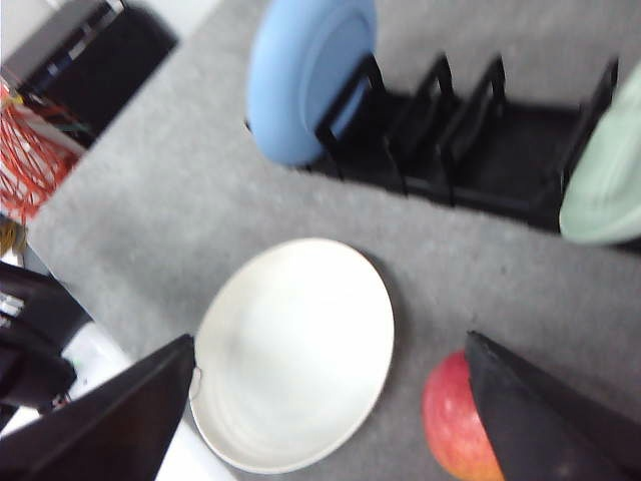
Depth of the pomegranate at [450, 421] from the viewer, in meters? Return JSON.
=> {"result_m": 0.255}
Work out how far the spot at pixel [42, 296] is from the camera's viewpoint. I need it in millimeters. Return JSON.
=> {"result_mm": 664}
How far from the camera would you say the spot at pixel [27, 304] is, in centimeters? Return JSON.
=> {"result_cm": 66.3}
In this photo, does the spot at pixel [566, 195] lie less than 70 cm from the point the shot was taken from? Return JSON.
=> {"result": true}
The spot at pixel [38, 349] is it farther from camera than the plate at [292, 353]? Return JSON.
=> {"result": true}
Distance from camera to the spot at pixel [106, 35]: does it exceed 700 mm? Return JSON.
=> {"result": true}
